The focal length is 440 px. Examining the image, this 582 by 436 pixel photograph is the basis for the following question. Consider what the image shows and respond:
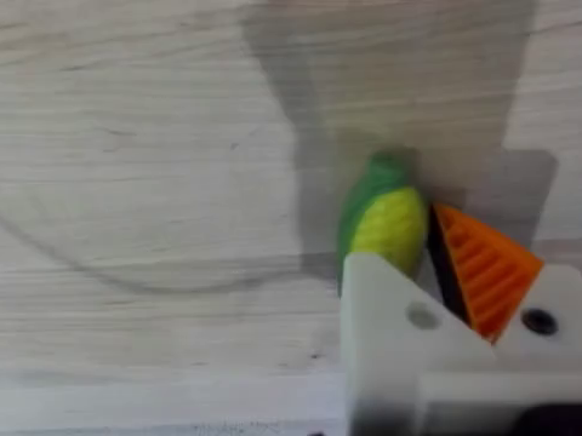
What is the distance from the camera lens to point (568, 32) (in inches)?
4.86

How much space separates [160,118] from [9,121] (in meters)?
0.05

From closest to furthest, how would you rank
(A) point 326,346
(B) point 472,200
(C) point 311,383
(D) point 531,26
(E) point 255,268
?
(D) point 531,26
(B) point 472,200
(E) point 255,268
(A) point 326,346
(C) point 311,383

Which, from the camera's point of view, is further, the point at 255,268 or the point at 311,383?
the point at 311,383

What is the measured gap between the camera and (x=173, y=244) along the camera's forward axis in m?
0.18

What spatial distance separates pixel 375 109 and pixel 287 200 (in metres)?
0.05

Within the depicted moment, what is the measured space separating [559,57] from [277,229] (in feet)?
0.36

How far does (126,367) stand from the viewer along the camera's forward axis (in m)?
0.23

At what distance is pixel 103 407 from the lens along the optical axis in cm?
25.6

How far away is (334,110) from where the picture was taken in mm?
142

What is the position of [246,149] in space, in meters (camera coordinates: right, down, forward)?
(-0.015, -0.024, 0.154)

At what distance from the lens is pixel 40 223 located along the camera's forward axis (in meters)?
0.18

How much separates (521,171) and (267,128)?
8.9 cm

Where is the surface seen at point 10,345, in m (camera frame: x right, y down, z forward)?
(-0.136, 0.062, 0.225)

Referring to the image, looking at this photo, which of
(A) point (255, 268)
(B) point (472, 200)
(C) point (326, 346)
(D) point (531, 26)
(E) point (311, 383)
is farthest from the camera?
(E) point (311, 383)

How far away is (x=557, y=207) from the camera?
15.5 centimetres

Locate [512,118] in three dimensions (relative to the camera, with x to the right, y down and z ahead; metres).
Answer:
(0.071, -0.032, 0.138)

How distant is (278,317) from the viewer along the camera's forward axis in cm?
20.4

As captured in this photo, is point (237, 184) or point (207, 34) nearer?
point (207, 34)

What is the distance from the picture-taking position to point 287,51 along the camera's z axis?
0.13 metres

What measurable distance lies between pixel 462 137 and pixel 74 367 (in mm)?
217

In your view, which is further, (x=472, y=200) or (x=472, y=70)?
(x=472, y=200)
